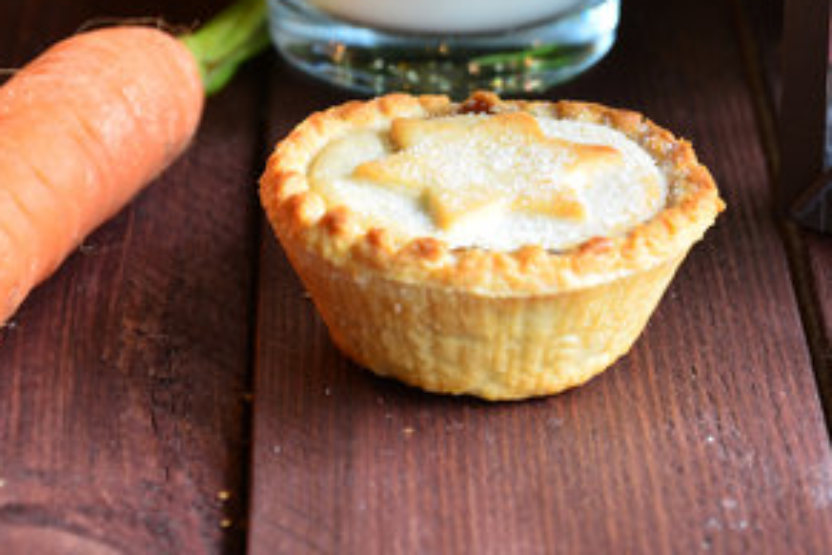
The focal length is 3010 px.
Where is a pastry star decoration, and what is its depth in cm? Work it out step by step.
Location: (487, 167)
Opposite edges: (361, 164), (616, 164)
Size in pixels = 616 - 361 = 255 px
True size ≈ 4.1 cm
Depth = focal length · true size / size in pixels = 3010 · 4.1 / 255 = 48.4 cm
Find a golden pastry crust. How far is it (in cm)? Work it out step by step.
Location: (473, 284)
Opposite edges: (284, 250), (673, 273)
Size in pixels = √((673 - 284)² + (273 - 250)²) = 390 px
True size ≈ 6.1 cm
Depth = focal length · true size / size in pixels = 3010 · 6.1 / 390 = 47.1 cm
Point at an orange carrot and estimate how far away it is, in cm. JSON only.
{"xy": [21, 207], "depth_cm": 51.1}
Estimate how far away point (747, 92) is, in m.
0.58
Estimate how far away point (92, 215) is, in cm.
52.7
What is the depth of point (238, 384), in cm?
49.5
